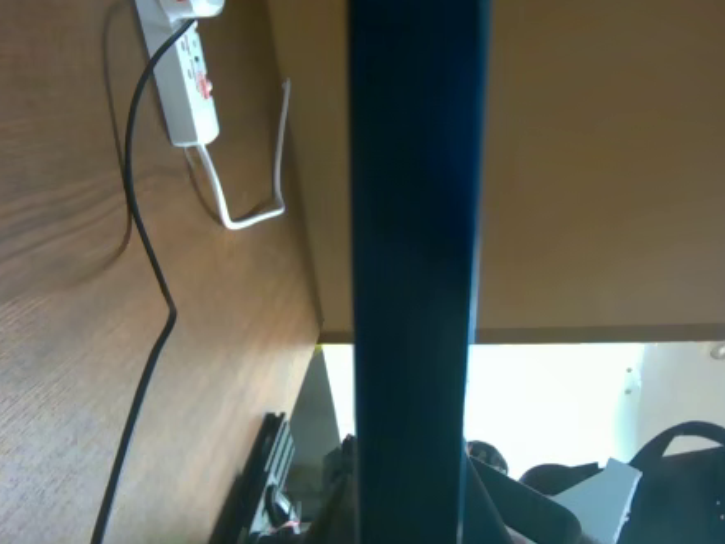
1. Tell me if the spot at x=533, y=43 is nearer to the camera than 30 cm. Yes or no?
No.
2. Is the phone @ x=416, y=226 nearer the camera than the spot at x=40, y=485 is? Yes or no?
Yes.
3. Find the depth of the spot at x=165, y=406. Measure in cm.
Roughly 44.1 cm.
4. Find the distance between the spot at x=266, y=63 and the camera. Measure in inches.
Roughly 30.4 in.
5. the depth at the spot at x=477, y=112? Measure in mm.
Roughly 53 mm.
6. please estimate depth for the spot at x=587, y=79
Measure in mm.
Roughly 754 mm.
